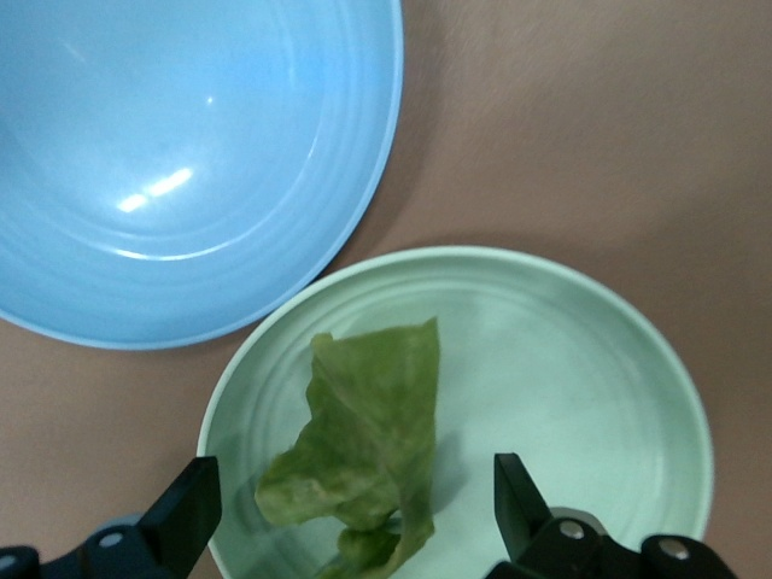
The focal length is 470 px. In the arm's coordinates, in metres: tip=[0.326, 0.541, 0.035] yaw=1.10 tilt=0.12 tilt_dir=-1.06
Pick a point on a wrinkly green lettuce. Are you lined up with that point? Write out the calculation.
Wrinkly green lettuce: pixel (362, 448)
Going straight down, the gripper lands at: (359, 455)
Error right in the image ≈ 0.001 m
Error up in the image ≈ 0.003 m
Image right, in the arm's axes = (cos(yaw), sin(yaw)) = (cos(1.10), sin(1.10)) = (0.454, 0.891)
Image up, in the arm's axes = (-sin(yaw), cos(yaw)) = (-0.891, 0.454)
Move = error right × image right + error up × image up = 0.001 × (0.454, 0.891) + 0.003 × (-0.891, 0.454) = (-0.002, 0.002) m
New position = tip + move = (0.326, 0.541) + (-0.002, 0.002) = (0.324, 0.543) m
Distance to move = √((-0.002)² + 0.002²) = 0.003 m
Lined up (within 0.02 m)? 0.003 < 0.02, so yes
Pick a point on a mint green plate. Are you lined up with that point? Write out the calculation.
Mint green plate: pixel (579, 386)
Going straight down, the gripper lands at: (359, 455)
Error right in the image ≈ 0.084 m
Error up in the image ≈ 0.017 m
Image right, in the arm's axes = (cos(yaw), sin(yaw)) = (cos(1.10), sin(1.10)) = (0.454, 0.891)
Image up, in the arm's axes = (-sin(yaw), cos(yaw)) = (-0.891, 0.454)
Move = error right × image right + error up × image up = 0.084 × (0.454, 0.891) + 0.017 × (-0.891, 0.454) = (0.023, 0.083) m
New position = tip + move = (0.326, 0.541) + (0.023, 0.083) = (0.349, 0.624) m
Distance to move = √(0.023² + 0.083²) = 0.086 m
Lined up (within 0.02 m)? 0.086 ≥ 0.02, so no
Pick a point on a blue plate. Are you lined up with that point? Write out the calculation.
Blue plate: pixel (182, 144)
Going straight down, the gripper lands at: (359, 455)
Error right in the image ≈ -0.068 m
Error up in the image ≈ 0.111 m
Image right, in the arm's axes = (cos(yaw), sin(yaw)) = (cos(1.10), sin(1.10)) = (0.454, 0.891)
Image up, in the arm's axes = (-sin(yaw), cos(yaw)) = (-0.891, 0.454)
Move = error right × image right + error up × image up = -0.068 × (0.454, 0.891) + 0.111 × (-0.891, 0.454) = (-0.130, -0.010) m
New position = tip + move = (0.326, 0.541) + (-0.130, -0.010) = (0.196, 0.531) m
Distance to move = √((-0.130)² + (-0.010)²) = 0.130 m
Lined up (within 0.02 m)? 0.130 ≥ 0.02, so no
